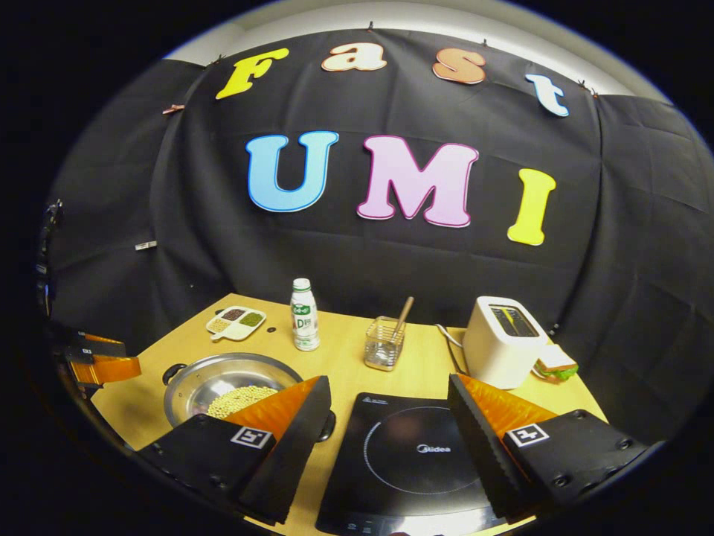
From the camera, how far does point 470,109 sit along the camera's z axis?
0.583 m

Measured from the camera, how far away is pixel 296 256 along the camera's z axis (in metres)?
0.849

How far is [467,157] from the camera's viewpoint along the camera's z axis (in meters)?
0.650

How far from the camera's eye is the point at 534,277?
74.0cm

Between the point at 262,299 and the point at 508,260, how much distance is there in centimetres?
96.3

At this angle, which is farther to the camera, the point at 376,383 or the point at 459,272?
the point at 459,272

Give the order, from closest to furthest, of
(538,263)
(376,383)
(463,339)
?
(376,383) → (463,339) → (538,263)

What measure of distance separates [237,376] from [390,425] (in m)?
0.316

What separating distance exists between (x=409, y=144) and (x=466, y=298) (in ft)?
2.132

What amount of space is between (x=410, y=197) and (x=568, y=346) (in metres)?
0.998

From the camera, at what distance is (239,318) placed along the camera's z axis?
0.662 m

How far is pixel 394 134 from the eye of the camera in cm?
66.2

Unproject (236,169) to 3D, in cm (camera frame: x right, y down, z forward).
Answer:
(-46.3, -41.5, 74.6)

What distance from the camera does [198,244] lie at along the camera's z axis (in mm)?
850

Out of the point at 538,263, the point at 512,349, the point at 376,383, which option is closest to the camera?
the point at 512,349

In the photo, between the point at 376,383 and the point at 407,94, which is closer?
the point at 376,383

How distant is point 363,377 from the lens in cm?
49.3

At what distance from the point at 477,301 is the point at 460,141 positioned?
1.928ft

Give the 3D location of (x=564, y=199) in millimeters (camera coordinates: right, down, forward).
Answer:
(772, -312, 616)

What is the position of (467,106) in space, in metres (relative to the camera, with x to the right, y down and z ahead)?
(0.354, -0.649, 0.581)

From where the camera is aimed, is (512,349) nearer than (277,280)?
Yes

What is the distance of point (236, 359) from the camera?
1.344 feet

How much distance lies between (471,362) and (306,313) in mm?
413
